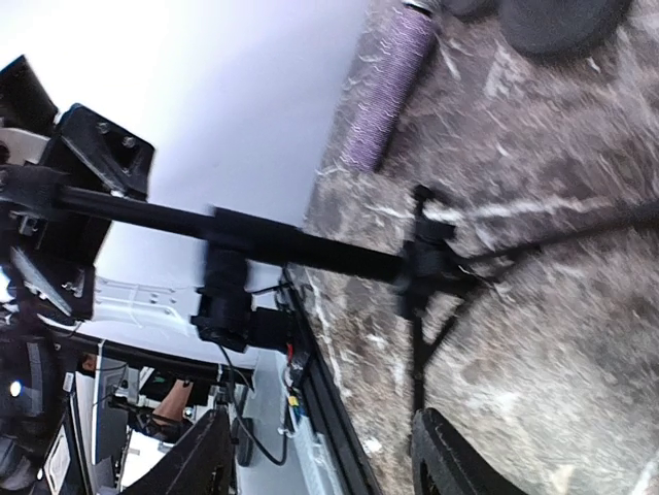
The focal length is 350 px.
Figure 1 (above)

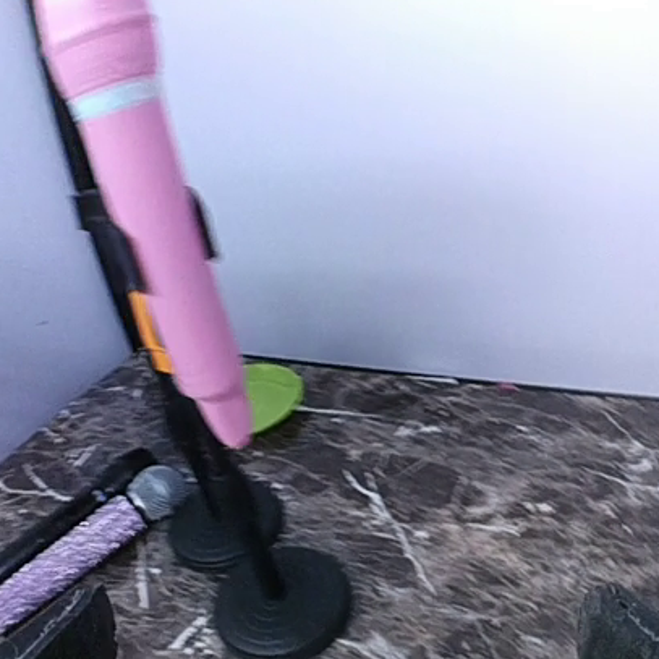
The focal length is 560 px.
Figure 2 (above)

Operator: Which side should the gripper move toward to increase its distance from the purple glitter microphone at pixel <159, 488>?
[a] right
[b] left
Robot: a
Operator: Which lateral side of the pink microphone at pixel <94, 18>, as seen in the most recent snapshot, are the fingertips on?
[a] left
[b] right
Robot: b
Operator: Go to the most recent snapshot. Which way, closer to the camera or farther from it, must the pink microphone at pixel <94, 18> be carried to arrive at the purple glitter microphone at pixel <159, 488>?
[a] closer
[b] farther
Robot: b
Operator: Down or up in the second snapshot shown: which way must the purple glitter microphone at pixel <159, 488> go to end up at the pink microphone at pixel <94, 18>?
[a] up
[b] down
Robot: a
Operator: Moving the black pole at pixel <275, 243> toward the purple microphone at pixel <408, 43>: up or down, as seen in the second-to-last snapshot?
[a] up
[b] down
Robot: a
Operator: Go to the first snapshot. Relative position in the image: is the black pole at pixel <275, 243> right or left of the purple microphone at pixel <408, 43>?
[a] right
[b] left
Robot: b
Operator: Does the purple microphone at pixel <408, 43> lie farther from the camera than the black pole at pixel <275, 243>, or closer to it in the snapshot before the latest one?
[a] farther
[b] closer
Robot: a
